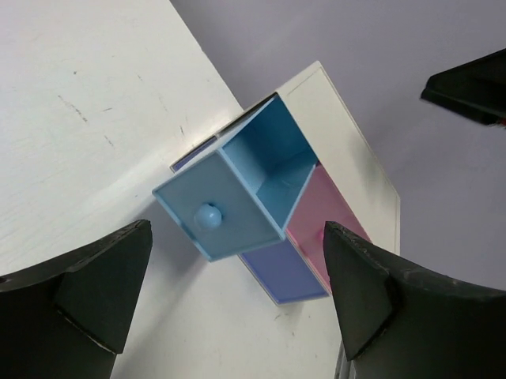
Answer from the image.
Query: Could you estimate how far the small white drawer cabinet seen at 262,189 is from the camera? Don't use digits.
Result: Thirty-one centimetres
